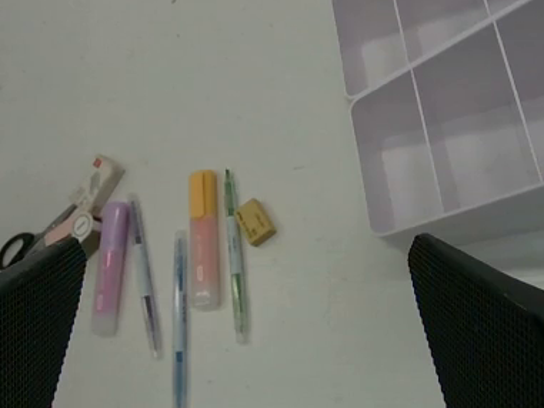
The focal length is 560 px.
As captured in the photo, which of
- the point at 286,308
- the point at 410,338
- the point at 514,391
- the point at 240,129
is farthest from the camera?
the point at 240,129

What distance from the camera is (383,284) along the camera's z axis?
405 mm

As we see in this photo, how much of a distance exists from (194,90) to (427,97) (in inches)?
9.59

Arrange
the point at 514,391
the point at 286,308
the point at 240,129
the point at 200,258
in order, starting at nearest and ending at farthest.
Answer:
the point at 514,391 < the point at 286,308 < the point at 200,258 < the point at 240,129

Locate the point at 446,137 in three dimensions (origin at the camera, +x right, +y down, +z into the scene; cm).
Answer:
(12.6, -4.8, 40.9)

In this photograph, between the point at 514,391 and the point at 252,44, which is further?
the point at 252,44

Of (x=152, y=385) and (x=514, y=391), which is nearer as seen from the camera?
(x=514, y=391)

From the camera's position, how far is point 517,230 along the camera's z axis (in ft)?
1.194

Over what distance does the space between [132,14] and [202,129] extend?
187 millimetres

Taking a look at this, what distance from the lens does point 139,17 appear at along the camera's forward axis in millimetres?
596

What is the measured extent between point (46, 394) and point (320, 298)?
313mm

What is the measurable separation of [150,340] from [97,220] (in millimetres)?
128

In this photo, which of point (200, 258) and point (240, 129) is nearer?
point (200, 258)

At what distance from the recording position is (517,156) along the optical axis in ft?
1.259

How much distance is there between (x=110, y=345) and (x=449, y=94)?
0.346 m

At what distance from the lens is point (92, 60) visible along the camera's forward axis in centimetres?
61.0

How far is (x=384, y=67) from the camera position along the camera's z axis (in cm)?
44.6

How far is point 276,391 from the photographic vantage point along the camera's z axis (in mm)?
418

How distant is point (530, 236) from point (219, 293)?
23.4 centimetres

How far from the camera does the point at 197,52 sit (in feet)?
1.783

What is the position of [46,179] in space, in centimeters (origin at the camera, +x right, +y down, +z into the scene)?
(-24.0, -2.7, 58.8)

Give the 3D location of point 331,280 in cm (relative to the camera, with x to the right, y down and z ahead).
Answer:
(4.4, 5.6, 42.2)

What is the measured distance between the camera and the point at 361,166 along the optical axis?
1.212 feet
